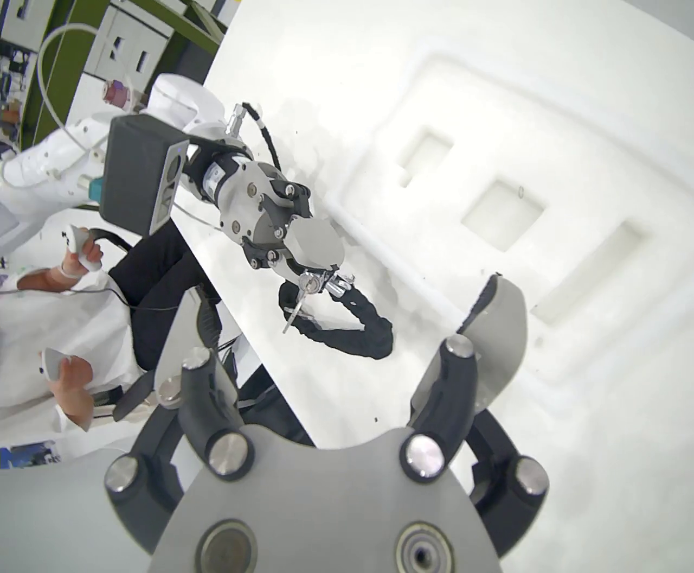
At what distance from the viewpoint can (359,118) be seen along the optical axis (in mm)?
309

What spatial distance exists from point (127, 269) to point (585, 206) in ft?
3.064

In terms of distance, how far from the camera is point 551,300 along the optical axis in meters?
0.203

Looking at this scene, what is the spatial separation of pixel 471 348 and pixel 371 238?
0.217 meters

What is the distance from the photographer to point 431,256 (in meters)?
0.252

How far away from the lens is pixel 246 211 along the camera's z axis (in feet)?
0.745

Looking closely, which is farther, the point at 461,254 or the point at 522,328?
the point at 461,254

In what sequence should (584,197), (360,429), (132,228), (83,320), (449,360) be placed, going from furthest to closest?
1. (83,320)
2. (360,429)
3. (584,197)
4. (132,228)
5. (449,360)

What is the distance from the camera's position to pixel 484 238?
231mm

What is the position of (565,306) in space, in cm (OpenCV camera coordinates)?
(19.1, 2.5, 19.8)

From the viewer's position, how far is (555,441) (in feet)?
0.749

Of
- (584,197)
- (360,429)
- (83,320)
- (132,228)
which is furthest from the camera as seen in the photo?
(83,320)

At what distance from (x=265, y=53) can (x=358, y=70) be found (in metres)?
0.183

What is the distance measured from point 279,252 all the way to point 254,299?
243mm

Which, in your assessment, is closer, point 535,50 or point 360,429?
point 535,50

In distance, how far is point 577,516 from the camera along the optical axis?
0.217 metres

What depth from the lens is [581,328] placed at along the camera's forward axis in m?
0.192

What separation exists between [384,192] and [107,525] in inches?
19.63

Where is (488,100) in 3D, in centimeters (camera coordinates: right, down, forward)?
(14.0, -15.8, 21.9)

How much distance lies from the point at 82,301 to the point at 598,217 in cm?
95.5

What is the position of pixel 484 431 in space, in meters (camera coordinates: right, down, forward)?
(0.047, 0.048, 0.075)

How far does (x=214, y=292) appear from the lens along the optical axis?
26.03 inches

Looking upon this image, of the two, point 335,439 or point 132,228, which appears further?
point 335,439
